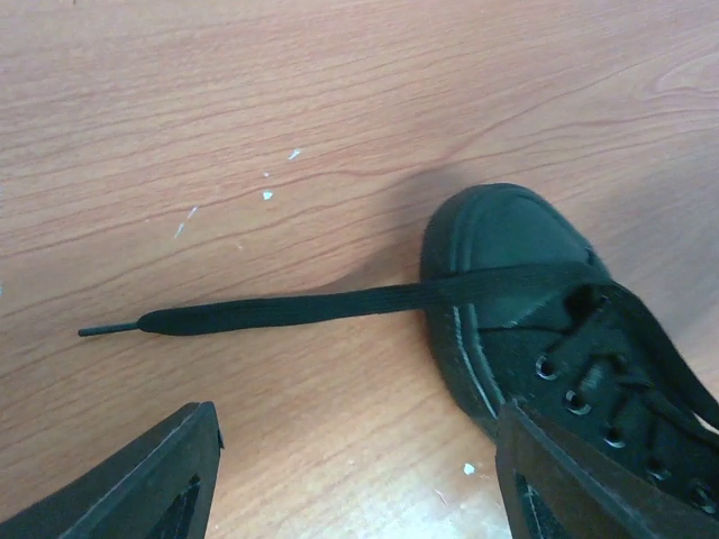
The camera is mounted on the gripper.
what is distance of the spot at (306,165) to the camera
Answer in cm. 19.5 centimetres
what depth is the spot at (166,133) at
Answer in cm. 17.9 centimetres
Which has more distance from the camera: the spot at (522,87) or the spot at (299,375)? the spot at (522,87)
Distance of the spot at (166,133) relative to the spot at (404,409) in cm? 14.9 centimetres
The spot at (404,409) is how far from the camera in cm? 17.7 centimetres
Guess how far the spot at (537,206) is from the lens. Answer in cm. 17.3 centimetres
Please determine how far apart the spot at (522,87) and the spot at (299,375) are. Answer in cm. 21.0 centimetres
